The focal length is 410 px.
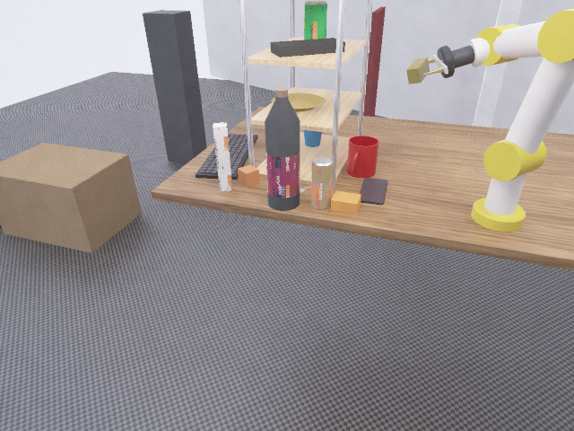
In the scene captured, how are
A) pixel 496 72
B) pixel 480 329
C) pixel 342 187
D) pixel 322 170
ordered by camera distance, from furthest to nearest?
1. pixel 496 72
2. pixel 480 329
3. pixel 342 187
4. pixel 322 170

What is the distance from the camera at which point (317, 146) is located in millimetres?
1461

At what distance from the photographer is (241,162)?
1.353 meters

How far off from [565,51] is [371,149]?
1.766 feet

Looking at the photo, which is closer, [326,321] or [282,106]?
[282,106]

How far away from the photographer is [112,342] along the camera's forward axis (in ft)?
6.099

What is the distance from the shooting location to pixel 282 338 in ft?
6.132

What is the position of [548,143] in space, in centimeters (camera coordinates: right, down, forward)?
(94.4, -26.1, 149.6)

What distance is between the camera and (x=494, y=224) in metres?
1.005

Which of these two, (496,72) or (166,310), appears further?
(496,72)

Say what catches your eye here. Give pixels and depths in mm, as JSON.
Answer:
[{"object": "mug", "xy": [362, 156], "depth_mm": 1235}, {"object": "block", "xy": [417, 70], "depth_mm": 1090}, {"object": "can", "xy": [315, 20], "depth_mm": 1187}, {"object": "bottle", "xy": [282, 153], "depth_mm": 1025}]

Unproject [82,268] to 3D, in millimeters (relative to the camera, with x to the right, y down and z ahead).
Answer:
(-1139, 298, 2312)

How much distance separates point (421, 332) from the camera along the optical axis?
188.6 centimetres

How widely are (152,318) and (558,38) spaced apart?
186.0 cm

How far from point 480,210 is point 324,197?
39.0cm

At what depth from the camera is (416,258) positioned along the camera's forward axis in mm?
2359

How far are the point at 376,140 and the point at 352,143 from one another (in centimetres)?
7.4

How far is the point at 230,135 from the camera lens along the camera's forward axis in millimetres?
1567
